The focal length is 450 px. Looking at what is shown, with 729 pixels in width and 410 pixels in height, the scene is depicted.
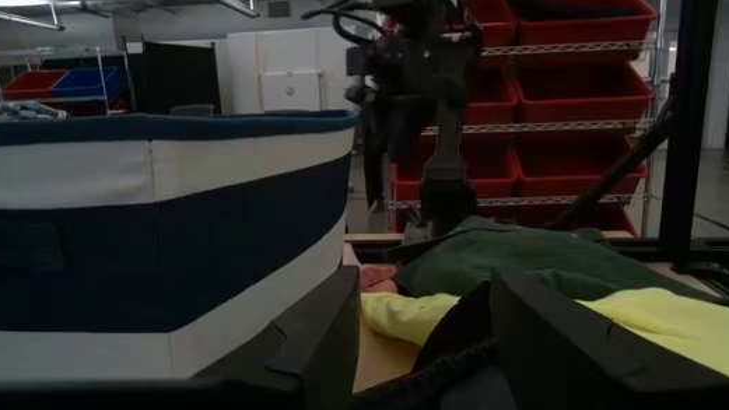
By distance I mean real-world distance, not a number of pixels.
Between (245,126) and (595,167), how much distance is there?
2.143 m

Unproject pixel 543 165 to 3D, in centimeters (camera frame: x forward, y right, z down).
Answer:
(208.1, 84.1, -18.4)

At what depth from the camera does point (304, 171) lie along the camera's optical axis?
22.8 centimetres

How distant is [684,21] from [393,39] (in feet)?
1.398

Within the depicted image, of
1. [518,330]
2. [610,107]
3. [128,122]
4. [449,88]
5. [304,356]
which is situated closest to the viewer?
[304,356]

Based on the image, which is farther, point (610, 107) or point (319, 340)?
point (610, 107)

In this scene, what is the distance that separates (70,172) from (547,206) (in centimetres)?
201.3

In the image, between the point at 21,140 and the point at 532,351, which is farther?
the point at 21,140

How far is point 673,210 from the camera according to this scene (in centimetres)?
68.2

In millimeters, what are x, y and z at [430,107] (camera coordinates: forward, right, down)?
(553, 81, -120)

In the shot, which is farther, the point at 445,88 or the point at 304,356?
the point at 445,88

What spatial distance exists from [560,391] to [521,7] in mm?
2231

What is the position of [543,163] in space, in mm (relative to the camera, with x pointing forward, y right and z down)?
(2082, 841, -197)

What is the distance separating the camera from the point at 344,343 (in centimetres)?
8.2

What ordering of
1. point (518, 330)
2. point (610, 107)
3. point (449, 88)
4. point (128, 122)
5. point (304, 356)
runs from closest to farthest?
point (304, 356), point (518, 330), point (128, 122), point (449, 88), point (610, 107)

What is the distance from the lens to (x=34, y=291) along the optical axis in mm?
171

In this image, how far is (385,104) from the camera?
566 millimetres

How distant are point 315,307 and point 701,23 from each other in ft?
2.449

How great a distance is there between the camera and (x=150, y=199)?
0.536ft

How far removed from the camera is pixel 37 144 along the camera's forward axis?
160 mm

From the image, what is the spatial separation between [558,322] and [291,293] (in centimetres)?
17.2

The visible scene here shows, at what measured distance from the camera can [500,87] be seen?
209.4 cm

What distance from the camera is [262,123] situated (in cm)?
20.1
